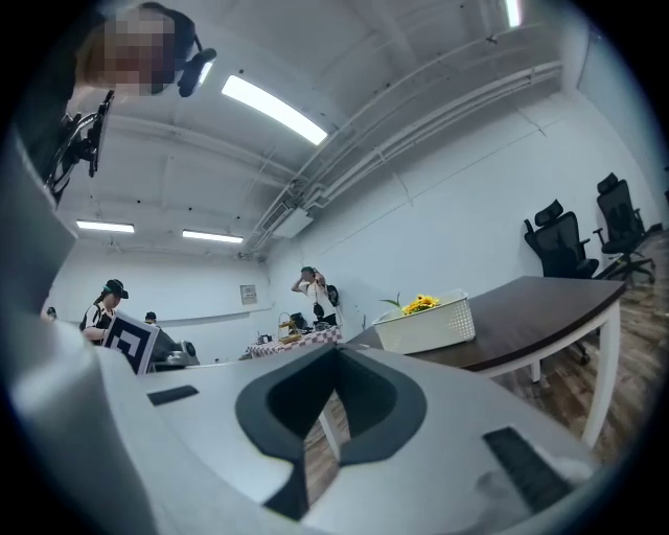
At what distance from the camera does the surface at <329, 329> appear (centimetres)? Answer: 188.1cm
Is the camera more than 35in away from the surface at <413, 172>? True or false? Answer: True
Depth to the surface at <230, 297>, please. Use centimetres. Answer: 361.8cm
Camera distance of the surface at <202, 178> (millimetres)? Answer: 1952mm
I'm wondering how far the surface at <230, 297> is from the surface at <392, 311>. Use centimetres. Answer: 422.2cm
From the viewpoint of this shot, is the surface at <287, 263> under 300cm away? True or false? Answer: False
